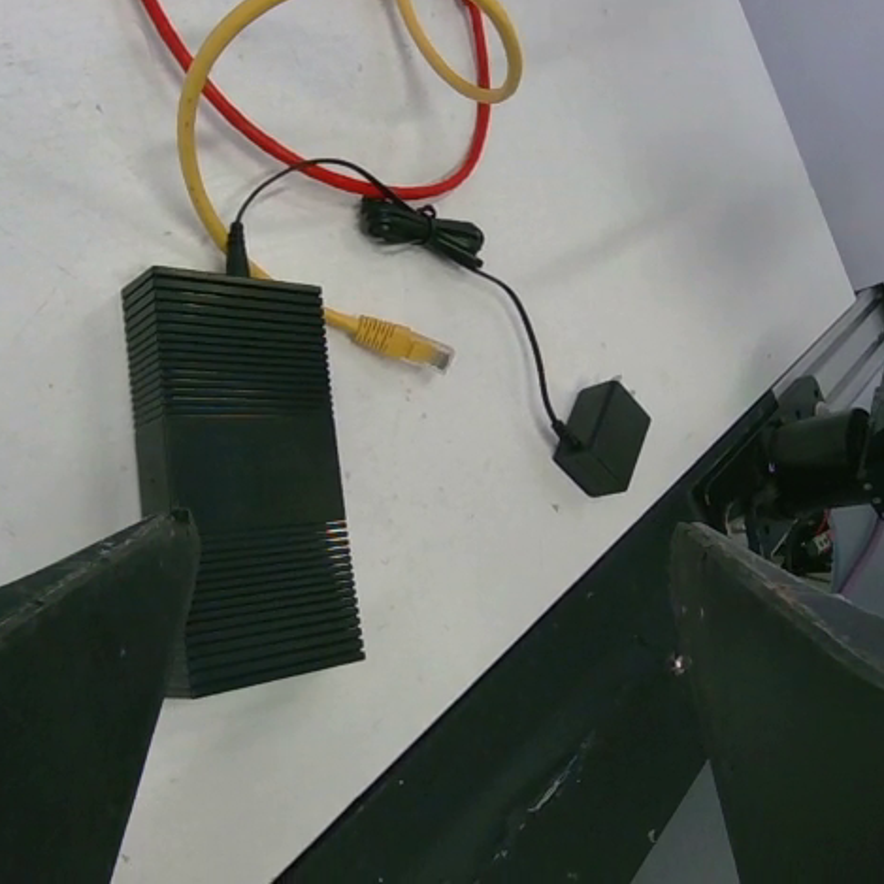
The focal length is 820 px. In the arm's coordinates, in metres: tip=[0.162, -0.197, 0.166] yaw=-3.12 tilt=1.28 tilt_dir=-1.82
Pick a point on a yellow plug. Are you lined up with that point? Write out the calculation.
Yellow plug: at (381, 336)
Going straight down, the gripper lands at: (116, 593)
Offset right in the image: about 0.091 m
Offset up in the image: about 0.113 m
Image right, in the arm's axes = (cos(yaw), sin(yaw)) = (cos(-3.12), sin(-3.12)) = (-1.000, -0.022)
Image up, in the arm's axes = (-sin(yaw), cos(yaw)) = (0.022, -1.000)
Move = offset right * image right + offset up * image up = 0.091 * (-1.000, -0.022) + 0.113 * (0.022, -1.000) = (-0.089, -0.115) m
Goal = tip + move = (0.162, -0.197) + (-0.089, -0.115) = (0.073, -0.312) m
Length of the move = sqrt((-0.089)^2 + (-0.115)^2) = 0.145 m
Lined up (within 0.02 m)? 0.145 >= 0.02, so no
